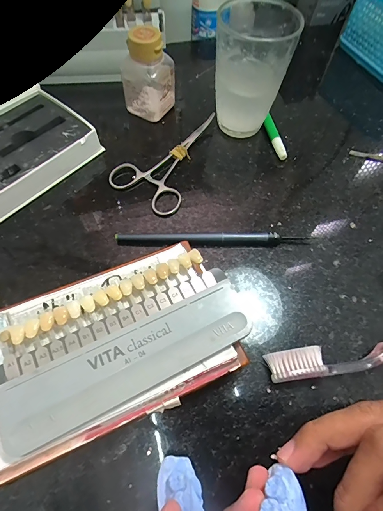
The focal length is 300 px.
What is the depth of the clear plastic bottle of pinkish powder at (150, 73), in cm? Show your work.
Edge pixels: (148, 24), (148, 121)
True size across the line of sight ≈ 9.2 cm
Apparent size = 121 - 24 = 97 px
Distance = focal length * true size / apparent size = 300 * 9.2 / 97 = 28.5 cm
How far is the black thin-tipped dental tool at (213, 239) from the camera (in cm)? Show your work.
Edge pixels: (115, 239), (312, 239)
True size across the line of sight ≈ 15.6 cm
Apparent size = 312 - 115 = 197 px
Distance = focal length * true size / apparent size = 300 * 15.6 / 197 = 23.8 cm
